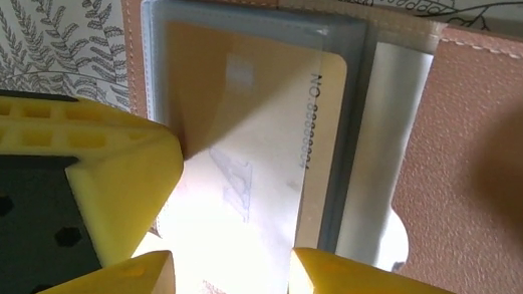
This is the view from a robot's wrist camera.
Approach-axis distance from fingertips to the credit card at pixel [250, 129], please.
0.026 metres along the approach axis.

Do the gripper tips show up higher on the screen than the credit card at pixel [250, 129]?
No.

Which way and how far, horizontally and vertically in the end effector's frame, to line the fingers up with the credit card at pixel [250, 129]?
Go 0.005 metres right and 0.024 metres up.

